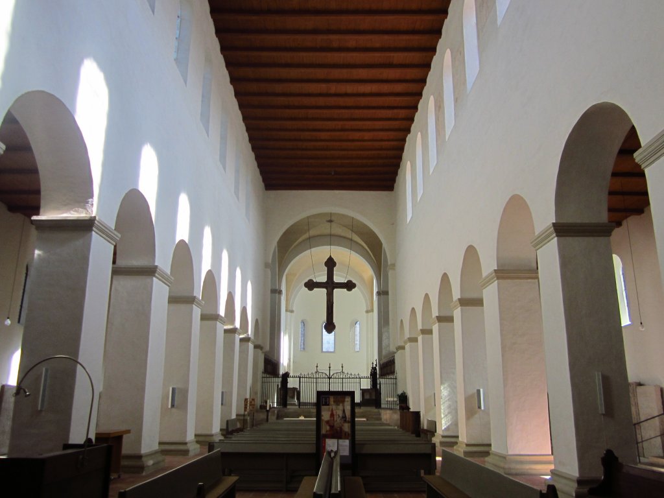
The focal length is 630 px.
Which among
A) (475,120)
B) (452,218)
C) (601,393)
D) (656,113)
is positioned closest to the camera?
(656,113)

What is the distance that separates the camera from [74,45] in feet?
21.8

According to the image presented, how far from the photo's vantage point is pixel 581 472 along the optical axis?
6.80m

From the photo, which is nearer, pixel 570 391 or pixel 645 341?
pixel 570 391

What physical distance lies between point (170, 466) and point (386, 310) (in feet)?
52.8

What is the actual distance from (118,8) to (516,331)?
723 cm

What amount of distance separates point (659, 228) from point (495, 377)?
17.5 ft

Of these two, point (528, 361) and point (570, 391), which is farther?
point (528, 361)

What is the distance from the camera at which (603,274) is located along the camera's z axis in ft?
23.8

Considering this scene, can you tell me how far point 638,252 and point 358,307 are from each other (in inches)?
1208

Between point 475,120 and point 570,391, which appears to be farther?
point 475,120

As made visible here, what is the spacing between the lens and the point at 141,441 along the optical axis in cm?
923

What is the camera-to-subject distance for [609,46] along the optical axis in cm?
594

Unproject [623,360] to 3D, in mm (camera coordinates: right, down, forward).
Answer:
(3229, 1232, 6949)

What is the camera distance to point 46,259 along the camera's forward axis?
7.20 metres

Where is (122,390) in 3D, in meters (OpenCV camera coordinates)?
(-3.15, 2.12, 9.42)

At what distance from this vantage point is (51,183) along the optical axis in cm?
724

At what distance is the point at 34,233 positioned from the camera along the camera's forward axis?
48.5 feet

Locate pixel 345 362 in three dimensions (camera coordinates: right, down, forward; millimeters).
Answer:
(922, 7847, 43500)

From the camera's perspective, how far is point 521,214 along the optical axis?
9.46 m

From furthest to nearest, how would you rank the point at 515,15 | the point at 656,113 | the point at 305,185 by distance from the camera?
the point at 305,185 > the point at 515,15 > the point at 656,113

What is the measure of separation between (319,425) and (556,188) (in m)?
4.44

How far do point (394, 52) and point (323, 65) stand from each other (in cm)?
172
